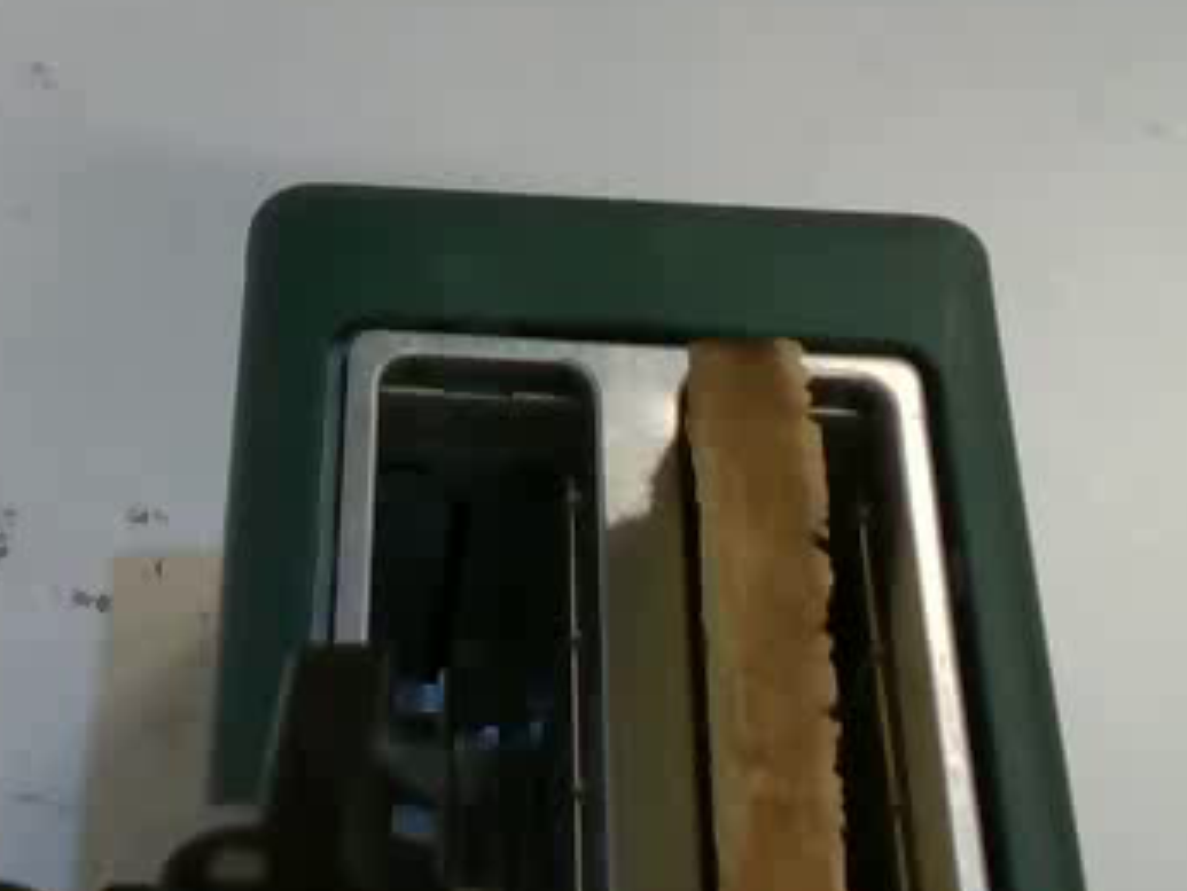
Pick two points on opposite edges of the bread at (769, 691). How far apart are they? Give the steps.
Physical span ≈ 1.5 cm
Edges: (706, 695), (833, 689)
Apparent span = √((833 - 706)² + (695 - 689)²) = 127 px
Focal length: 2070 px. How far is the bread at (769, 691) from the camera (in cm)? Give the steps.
Depth = focal length · physical span / apparent span = 2070 · 1.5 / 127 = 24.4 cm
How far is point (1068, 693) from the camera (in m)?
0.48
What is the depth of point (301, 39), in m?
0.58
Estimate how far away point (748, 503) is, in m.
0.26
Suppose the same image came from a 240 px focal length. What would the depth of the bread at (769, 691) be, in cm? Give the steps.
Depth = focal length · physical span / apparent span = 240 · 1.5 / 127 = 2.8 cm
